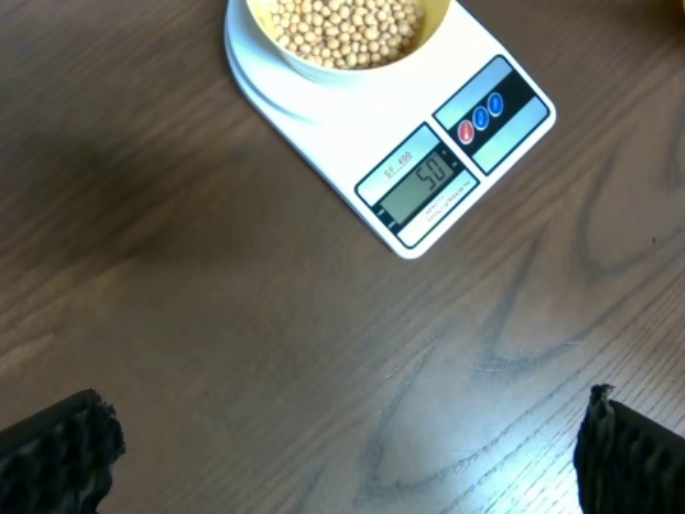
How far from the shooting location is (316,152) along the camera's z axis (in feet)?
1.049

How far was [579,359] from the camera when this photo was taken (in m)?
0.333

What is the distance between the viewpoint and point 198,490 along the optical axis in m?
0.314

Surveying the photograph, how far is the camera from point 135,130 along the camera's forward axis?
1.124 ft

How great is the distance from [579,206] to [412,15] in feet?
0.572

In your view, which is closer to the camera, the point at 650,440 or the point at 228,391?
the point at 650,440

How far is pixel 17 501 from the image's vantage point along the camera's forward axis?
7.3cm

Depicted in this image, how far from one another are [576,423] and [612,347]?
0.058m

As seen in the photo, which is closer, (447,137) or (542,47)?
(447,137)

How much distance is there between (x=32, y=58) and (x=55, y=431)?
358 mm

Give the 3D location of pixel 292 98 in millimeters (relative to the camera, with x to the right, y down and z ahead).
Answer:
(-31, -100, 310)

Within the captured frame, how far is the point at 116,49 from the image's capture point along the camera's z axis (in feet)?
1.148

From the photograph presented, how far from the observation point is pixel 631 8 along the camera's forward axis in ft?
1.209

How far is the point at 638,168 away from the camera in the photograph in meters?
0.352

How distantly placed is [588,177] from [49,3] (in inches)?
16.01

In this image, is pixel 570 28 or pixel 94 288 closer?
pixel 94 288

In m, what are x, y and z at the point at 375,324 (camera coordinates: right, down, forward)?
(0.022, 0.045, 0.331)
